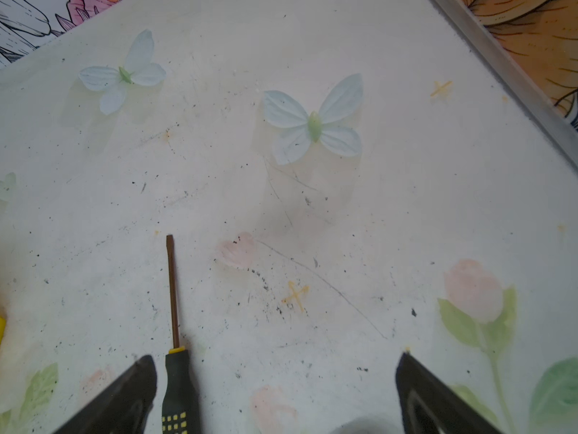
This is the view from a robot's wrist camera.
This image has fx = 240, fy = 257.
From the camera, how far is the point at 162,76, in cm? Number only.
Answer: 28.6
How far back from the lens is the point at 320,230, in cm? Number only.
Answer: 22.0
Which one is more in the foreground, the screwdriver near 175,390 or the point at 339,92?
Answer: screwdriver near 175,390
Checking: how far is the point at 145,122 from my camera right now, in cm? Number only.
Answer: 27.0
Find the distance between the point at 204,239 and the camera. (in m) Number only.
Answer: 0.228
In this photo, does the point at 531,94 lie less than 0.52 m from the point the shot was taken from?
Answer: Yes
